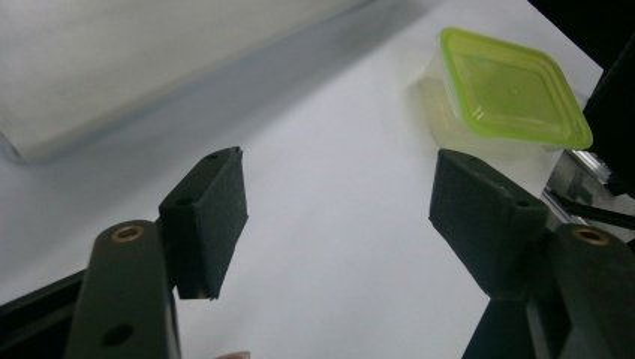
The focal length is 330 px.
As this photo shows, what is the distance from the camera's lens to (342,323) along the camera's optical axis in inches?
7.85

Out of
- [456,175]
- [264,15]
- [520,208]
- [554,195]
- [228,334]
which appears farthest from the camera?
[554,195]

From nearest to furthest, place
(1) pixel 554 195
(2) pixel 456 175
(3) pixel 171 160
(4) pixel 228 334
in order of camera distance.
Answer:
(2) pixel 456 175 < (4) pixel 228 334 < (3) pixel 171 160 < (1) pixel 554 195

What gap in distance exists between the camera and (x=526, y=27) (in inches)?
18.12

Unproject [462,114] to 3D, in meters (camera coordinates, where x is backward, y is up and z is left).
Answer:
(-0.240, 0.049, -0.107)

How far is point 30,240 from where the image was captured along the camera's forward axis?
16.2 cm

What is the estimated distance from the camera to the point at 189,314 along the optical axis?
172 mm

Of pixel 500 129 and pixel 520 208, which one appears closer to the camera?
pixel 520 208

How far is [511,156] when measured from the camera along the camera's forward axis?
1.083ft

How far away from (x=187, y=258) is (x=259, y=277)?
0.122 meters

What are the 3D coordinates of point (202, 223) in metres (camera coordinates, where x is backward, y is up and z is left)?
(-0.077, -0.010, 0.027)

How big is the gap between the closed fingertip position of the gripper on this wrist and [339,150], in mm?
148

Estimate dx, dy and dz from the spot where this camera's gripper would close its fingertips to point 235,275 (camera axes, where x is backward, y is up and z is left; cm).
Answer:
(-8.1, -6.1, 5.2)

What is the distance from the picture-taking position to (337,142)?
25.7 centimetres

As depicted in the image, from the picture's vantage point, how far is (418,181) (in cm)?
27.1

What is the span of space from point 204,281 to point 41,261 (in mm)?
135

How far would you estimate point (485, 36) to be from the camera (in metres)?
0.292

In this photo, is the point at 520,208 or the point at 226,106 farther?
the point at 226,106

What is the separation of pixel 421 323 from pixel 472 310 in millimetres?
47

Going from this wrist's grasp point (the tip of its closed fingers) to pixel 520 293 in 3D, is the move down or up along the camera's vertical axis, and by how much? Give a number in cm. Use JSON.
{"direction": "down", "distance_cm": 3.4}

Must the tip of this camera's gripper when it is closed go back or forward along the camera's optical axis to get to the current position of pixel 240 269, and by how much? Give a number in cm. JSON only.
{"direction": "forward", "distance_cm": 8.4}

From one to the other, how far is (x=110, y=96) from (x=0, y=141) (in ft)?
0.181

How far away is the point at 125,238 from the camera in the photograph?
72 millimetres

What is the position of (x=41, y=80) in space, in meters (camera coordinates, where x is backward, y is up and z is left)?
(-0.180, 0.056, 0.155)

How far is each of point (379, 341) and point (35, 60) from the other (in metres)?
0.262

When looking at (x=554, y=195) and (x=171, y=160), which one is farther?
(x=554, y=195)

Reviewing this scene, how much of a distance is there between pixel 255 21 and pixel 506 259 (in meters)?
0.248
